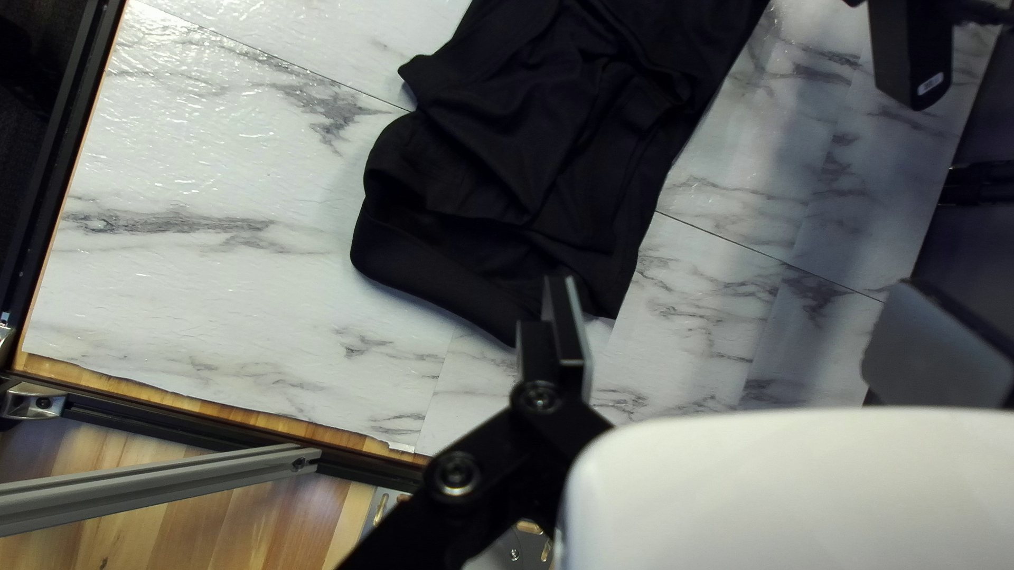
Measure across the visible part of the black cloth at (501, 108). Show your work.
Actual span ≈ 24.3 cm
Edge pixels: (407, 63), (662, 185)
Span in pixels = √((662 − 407)² + (185 − 63)²) = 283 px
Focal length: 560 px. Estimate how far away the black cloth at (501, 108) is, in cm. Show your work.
Distance from the camera = focal length × actual span / span in pixels = 560 × 24.3 / 283 = 48.1 cm
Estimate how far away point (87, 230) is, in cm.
40.7
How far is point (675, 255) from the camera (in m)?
0.54
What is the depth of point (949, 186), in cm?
60.8
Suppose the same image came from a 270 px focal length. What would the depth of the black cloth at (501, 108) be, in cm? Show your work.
Distance from the camera = focal length × actual span / span in pixels = 270 × 24.3 / 283 = 23.2 cm
